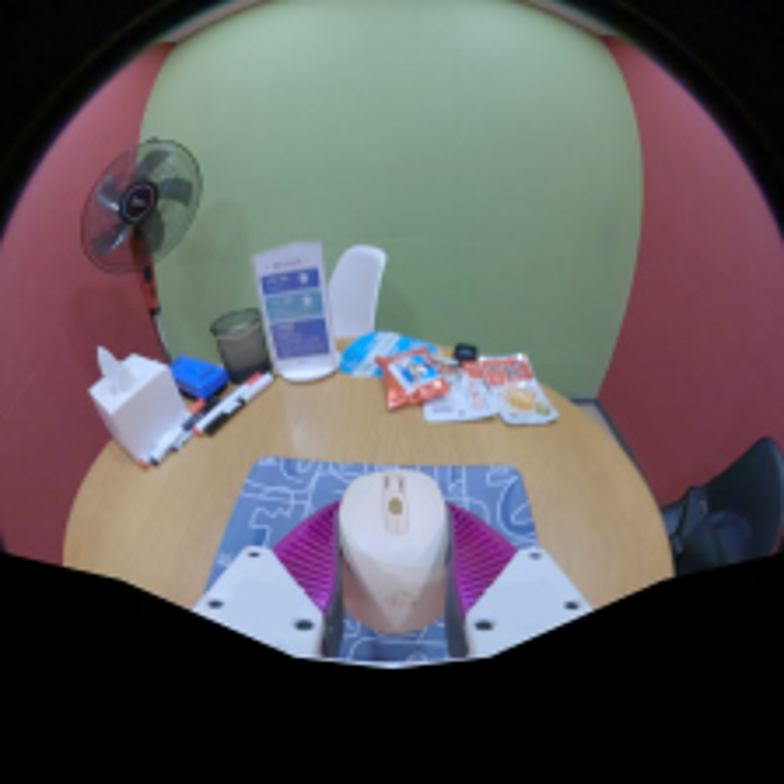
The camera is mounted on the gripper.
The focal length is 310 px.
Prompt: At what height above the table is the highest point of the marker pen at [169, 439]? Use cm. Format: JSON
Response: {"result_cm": 1.5}

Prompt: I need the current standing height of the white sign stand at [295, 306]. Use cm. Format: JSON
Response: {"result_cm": 19.0}

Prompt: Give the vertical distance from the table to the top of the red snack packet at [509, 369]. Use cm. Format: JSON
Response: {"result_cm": 1.9}

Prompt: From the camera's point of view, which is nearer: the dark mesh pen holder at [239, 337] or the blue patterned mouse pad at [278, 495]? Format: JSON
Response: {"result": "blue patterned mouse pad"}

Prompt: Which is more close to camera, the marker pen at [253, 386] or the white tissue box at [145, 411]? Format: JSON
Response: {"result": "white tissue box"}

